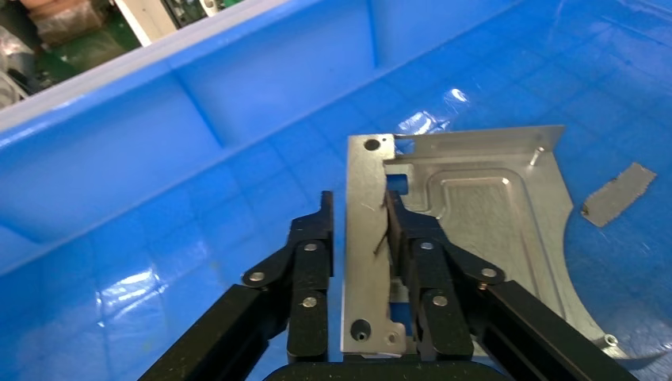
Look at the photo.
**Question:** Please tell me the depth of pixel <614, 186> as seen from the camera. Use centimeters.
**Answer:** 24.3 cm

**Question:** pixel <646, 296> vs pixel <334, 126>, which is further away
**Answer:** Pixel <334, 126>

**Question:** I want to know how far pixel <652, 98> is from the camera. Use centimeters.
**Answer:** 28.1 cm

